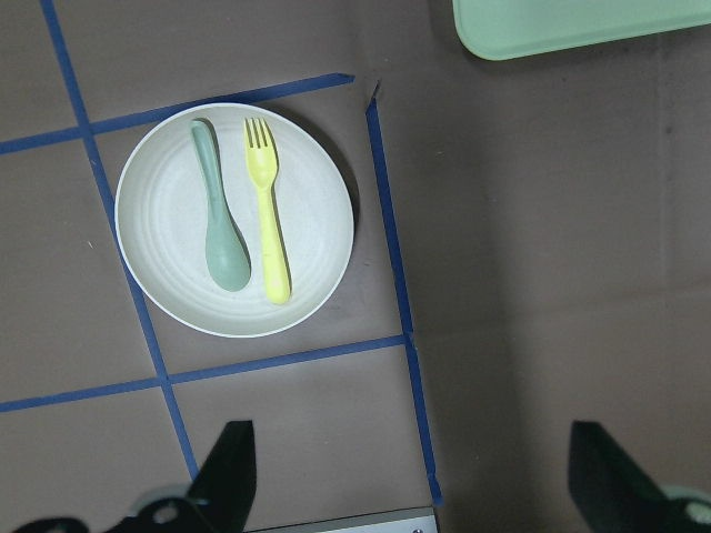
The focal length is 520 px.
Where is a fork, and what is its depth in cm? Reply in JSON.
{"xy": [260, 152], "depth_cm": 43.9}
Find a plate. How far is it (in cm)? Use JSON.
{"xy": [161, 197], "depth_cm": 45.5}
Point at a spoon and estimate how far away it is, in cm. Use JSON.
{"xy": [228, 261], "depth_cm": 46.3}
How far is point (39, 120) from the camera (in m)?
0.439
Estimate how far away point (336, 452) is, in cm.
53.2
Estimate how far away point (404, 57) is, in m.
0.425
